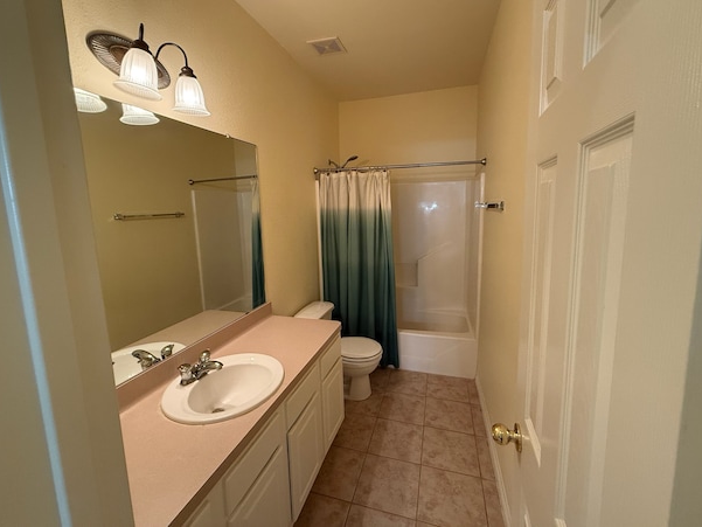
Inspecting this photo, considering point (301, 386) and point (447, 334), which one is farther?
point (447, 334)

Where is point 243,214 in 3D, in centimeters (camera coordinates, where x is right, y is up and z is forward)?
(-62, 28, 177)

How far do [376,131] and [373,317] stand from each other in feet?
6.13

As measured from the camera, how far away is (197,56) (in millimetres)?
1422

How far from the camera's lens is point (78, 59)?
972mm

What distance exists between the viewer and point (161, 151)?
1.29 m

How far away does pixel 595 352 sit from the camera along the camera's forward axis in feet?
1.33

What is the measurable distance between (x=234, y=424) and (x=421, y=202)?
274cm

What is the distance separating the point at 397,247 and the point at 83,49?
9.14 ft

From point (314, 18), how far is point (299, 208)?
3.90ft

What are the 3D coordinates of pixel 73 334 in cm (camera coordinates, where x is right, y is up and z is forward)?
(-31, -8, 35)

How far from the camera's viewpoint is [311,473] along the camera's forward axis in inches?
58.4

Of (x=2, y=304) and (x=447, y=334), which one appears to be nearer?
(x=2, y=304)

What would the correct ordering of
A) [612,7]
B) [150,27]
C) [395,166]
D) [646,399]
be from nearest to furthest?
[646,399], [612,7], [150,27], [395,166]

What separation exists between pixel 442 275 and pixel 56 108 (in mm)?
3228

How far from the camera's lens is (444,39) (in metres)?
2.04

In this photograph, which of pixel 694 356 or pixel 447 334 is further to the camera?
pixel 447 334

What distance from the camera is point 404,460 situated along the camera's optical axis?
1.83 meters

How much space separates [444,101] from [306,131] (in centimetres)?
139

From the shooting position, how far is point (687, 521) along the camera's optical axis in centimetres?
24

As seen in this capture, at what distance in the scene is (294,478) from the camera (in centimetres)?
132

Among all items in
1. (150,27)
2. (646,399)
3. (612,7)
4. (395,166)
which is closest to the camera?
(646,399)

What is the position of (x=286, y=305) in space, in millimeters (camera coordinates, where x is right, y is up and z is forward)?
(-464, -303, 2220)
